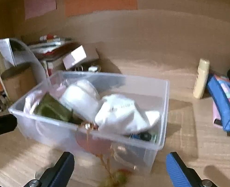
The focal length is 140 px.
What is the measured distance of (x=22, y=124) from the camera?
21.8 centimetres

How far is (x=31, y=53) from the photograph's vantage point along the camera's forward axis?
302 mm

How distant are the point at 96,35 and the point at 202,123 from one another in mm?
348

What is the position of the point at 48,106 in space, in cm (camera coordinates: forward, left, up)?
(19.6, 9.9, -1.7)

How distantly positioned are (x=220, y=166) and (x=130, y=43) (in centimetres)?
34.7

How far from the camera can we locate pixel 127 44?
0.372 metres

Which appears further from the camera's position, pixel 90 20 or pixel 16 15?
pixel 16 15

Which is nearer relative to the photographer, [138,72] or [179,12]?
[179,12]

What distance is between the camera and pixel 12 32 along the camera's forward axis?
42.9 cm

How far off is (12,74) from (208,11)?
1.642 feet

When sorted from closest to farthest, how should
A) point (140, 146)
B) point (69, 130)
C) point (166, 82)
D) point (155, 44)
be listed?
point (140, 146) < point (69, 130) < point (166, 82) < point (155, 44)

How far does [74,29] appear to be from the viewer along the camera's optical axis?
389mm

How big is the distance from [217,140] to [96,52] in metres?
0.372

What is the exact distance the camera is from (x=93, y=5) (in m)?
0.338

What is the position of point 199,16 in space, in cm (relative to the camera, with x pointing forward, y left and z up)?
(27.3, -20.1, 20.2)

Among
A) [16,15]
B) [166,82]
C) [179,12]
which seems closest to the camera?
[166,82]

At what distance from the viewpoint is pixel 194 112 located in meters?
0.285

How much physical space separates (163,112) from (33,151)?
235mm

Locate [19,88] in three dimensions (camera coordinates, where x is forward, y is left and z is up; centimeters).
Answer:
(27.4, 21.7, 2.0)

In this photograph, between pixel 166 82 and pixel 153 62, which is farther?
pixel 153 62

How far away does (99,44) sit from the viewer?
1.291ft

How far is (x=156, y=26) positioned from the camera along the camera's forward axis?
1.067 ft

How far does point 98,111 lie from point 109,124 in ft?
0.108
